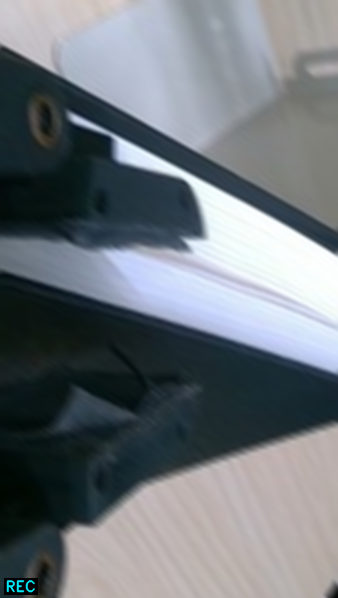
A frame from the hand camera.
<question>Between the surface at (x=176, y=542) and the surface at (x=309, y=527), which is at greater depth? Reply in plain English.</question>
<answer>The surface at (x=309, y=527) is deeper.</answer>
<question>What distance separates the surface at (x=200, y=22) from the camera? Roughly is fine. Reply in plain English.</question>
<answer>The surface at (x=200, y=22) sits about 34 cm away.</answer>
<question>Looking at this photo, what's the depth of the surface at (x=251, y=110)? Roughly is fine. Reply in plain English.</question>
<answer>It's about 37 cm away.</answer>
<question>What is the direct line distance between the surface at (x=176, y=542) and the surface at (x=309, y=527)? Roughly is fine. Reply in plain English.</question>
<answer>approx 14 cm</answer>
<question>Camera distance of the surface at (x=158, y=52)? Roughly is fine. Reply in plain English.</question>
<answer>32 cm or so.</answer>
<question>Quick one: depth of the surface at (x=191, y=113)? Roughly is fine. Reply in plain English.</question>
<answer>35 cm or so.</answer>
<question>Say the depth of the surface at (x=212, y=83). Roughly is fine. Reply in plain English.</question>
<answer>Roughly 35 cm.</answer>
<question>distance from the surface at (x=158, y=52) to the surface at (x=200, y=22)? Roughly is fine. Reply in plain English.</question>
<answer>They're about 3 cm apart.</answer>
